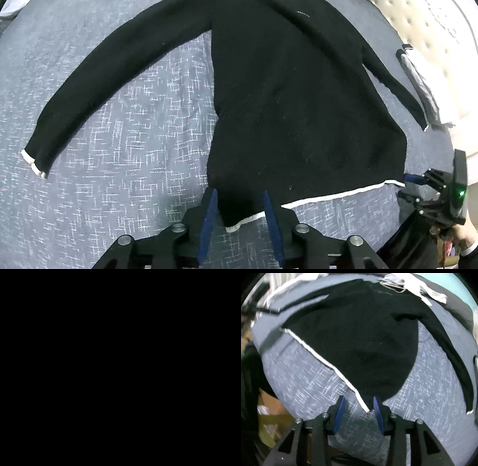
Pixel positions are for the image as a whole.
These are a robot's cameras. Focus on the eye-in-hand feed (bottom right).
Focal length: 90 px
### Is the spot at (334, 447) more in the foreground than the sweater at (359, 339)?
yep

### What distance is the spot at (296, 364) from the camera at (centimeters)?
about 14.9 cm

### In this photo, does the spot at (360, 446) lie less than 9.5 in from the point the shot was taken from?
yep

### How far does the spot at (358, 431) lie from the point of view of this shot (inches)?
about 4.4 in

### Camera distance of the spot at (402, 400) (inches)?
about 5.1 in

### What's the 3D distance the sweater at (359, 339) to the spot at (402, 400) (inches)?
about 5.2 in

